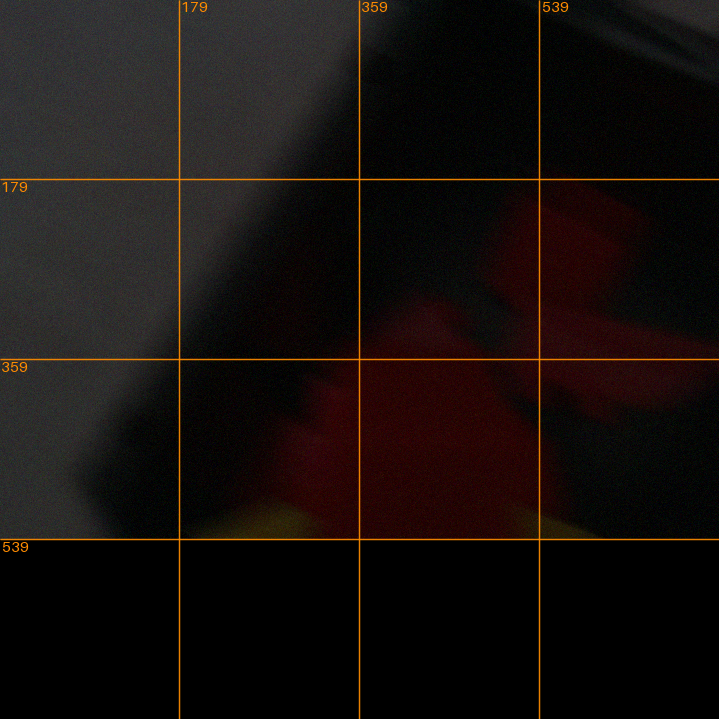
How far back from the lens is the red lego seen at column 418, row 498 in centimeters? 5.4
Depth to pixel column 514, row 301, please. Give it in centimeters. 16.6
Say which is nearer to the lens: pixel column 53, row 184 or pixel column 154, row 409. pixel column 154, row 409
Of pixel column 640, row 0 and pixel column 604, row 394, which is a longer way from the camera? pixel column 640, row 0
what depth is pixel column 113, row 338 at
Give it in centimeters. 22.0
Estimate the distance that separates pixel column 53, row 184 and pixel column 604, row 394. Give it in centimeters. 21.7
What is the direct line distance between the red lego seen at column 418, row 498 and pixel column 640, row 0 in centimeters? 20.1
